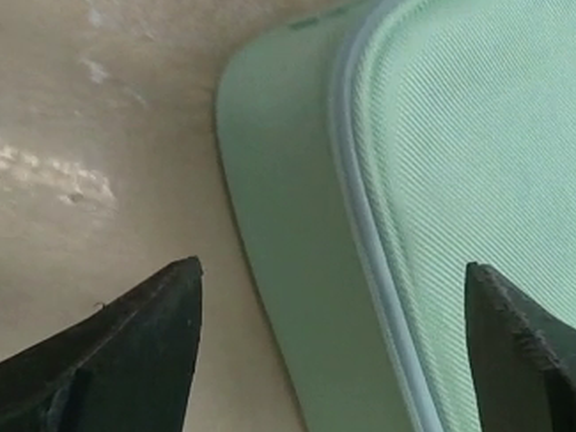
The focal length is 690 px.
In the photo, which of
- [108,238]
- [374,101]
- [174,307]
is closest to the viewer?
[174,307]

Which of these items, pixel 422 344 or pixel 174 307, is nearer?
pixel 174 307

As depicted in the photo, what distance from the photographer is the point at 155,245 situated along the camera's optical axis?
0.806ft

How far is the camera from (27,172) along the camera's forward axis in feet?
0.730

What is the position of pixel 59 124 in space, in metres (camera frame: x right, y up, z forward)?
(-0.072, 0.029, 0.227)

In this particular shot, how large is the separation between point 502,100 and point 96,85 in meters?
0.131

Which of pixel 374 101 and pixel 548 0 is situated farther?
pixel 548 0

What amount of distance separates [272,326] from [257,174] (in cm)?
6.7

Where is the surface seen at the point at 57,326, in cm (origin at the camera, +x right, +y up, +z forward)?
(-7.1, -3.4, 22.9)

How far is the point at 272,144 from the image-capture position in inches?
8.48

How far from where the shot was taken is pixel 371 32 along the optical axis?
0.181 metres

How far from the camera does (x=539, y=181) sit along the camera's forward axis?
0.215 metres

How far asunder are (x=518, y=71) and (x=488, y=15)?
21 millimetres

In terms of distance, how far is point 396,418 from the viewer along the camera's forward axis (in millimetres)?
206

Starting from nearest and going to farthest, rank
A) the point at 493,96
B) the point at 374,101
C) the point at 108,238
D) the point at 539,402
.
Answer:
the point at 539,402
the point at 374,101
the point at 493,96
the point at 108,238

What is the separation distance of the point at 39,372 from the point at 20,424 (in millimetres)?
18

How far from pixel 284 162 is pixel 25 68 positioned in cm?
8.6

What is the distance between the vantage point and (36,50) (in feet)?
0.729

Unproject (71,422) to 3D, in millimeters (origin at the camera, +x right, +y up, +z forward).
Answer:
(-24, -23, 84)

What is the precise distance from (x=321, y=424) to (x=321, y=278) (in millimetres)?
75

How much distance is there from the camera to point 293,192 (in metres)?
0.213

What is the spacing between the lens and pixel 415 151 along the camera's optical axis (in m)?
0.188

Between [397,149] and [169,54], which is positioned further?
[169,54]
